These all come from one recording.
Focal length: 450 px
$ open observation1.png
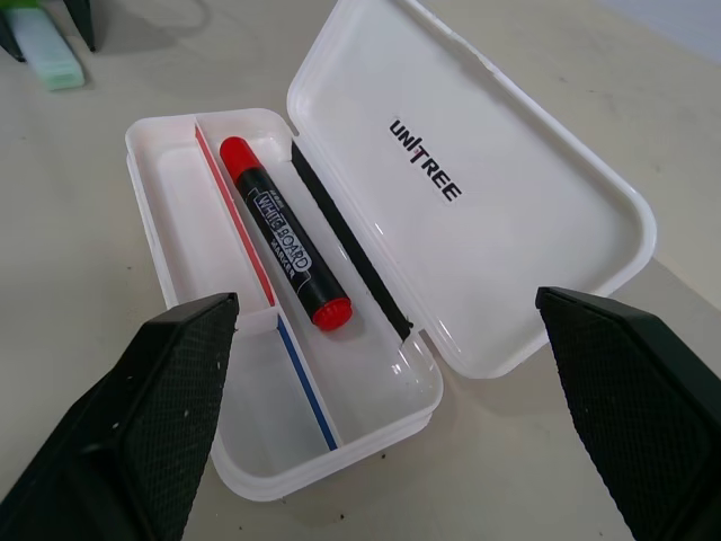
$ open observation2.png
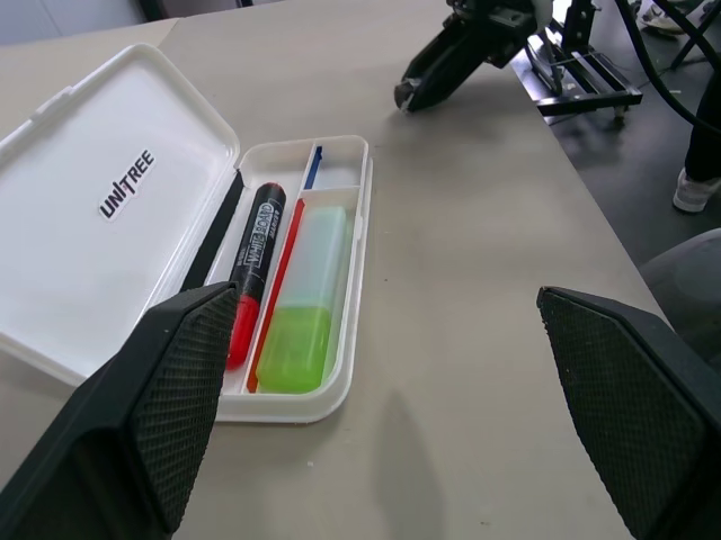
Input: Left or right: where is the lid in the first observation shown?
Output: Right
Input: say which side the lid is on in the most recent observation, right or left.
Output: Left
